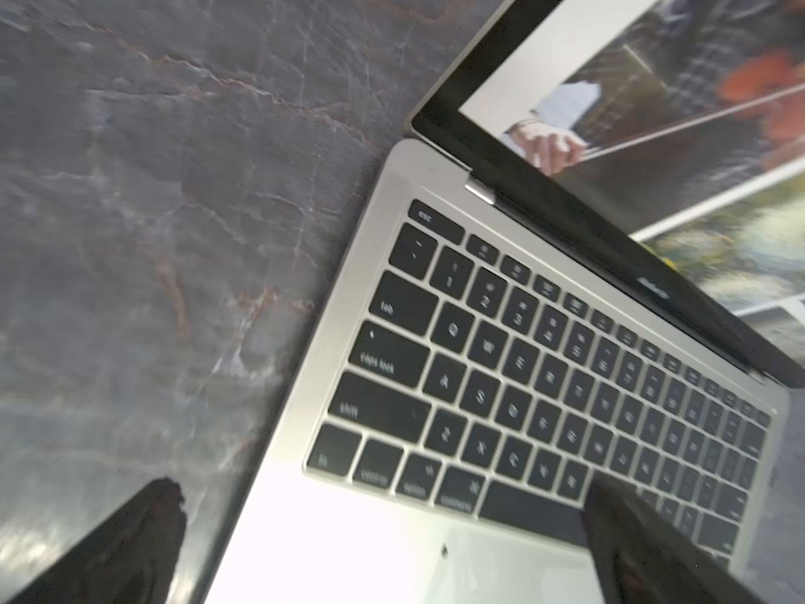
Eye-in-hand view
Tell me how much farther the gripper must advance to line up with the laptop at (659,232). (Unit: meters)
0.100 meters.

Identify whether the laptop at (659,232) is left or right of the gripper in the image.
Right.

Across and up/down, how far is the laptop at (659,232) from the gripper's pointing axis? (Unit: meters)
Right by 0.119 meters and up by 0.022 meters.

